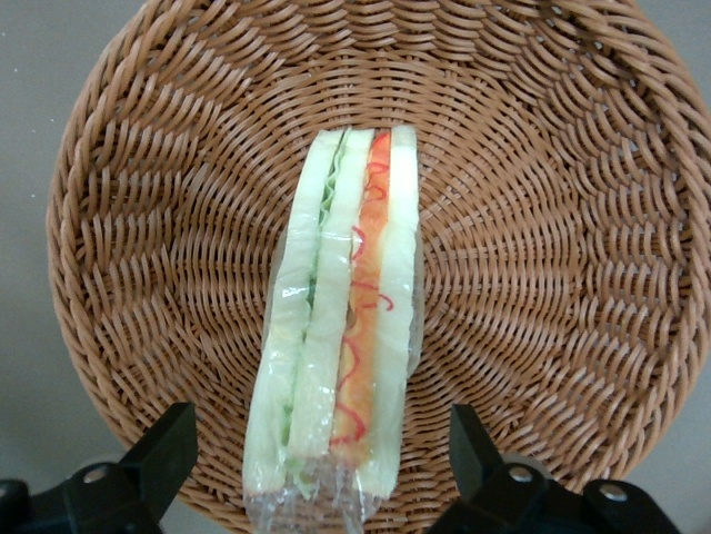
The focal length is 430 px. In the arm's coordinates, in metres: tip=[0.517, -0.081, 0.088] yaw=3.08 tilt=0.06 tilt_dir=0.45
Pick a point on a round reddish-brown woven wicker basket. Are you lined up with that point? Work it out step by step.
Round reddish-brown woven wicker basket: at (559, 116)
Spot straight below the gripper: (326, 410)
Gap right in the image ≈ 0.105 m
Gap up in the image ≈ 0.115 m
Image right, in the arm's axes = (cos(yaw), sin(yaw)) = (cos(3.08), sin(3.08)) = (-0.998, 0.062)
Image up, in the arm's axes = (-sin(yaw), cos(yaw)) = (-0.062, -0.998)
Move = gap right × image right + gap up × image up = 0.105 × (-0.998, 0.062) + 0.115 × (-0.062, -0.998) = (-0.112, -0.108) m
Goal = tip + move = (0.517, -0.081) + (-0.112, -0.108) = (0.405, -0.189) m
Distance to move = √((-0.112)² + (-0.108)²) = 0.156 m
Lined up (within 0.02 m)? 0.156 ≥ 0.02, so no
